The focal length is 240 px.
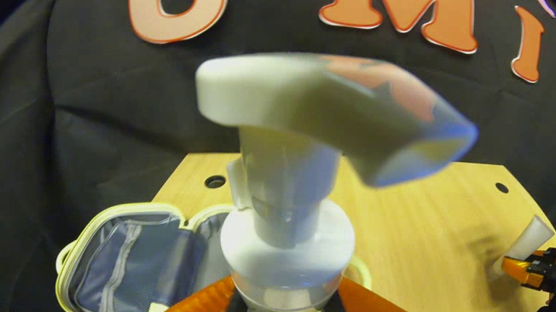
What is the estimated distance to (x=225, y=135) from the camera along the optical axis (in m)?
0.600

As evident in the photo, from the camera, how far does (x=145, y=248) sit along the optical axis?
0.349 metres

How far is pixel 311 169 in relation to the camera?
0.196 ft

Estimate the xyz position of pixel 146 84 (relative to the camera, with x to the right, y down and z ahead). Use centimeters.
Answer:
(-31.7, -20.7, 47.6)

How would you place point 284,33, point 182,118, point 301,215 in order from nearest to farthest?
point 301,215 → point 284,33 → point 182,118

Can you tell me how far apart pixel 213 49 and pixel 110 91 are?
308mm

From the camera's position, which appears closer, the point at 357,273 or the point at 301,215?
the point at 301,215

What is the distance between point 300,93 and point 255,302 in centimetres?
10.4

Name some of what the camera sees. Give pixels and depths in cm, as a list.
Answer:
- yellow-trimmed suitcase (128,269): 30.1 cm
- pump bottle (287,255): 7.7 cm

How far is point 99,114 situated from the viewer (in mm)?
522

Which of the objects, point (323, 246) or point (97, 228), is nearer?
point (323, 246)

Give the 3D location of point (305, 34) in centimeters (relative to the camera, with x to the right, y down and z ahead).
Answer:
(5.2, -27.8, 40.0)

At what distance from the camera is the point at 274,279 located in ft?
0.235

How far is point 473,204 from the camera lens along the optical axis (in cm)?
41.0

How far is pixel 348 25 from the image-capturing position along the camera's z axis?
0.378m

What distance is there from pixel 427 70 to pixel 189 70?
53.2cm

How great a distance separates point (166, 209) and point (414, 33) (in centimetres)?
67.5

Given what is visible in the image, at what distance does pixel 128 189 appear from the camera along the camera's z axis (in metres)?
0.657
